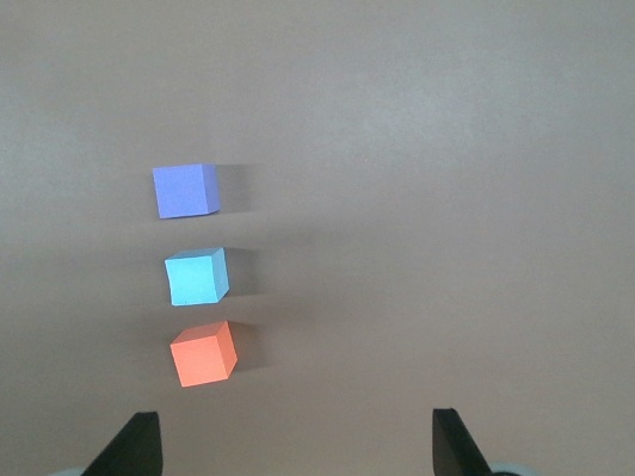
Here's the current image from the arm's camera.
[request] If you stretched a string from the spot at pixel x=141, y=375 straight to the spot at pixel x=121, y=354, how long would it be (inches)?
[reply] Roughly 1.6 in in a straight line.
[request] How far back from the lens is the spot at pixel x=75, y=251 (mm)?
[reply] It's about 634 mm away.
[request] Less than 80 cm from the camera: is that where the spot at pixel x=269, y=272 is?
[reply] yes
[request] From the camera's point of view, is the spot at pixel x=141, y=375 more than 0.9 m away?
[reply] no
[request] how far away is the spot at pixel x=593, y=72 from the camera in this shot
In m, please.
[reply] Its depth is about 0.570 m.
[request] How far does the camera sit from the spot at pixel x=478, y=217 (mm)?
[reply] Estimated at 605 mm.
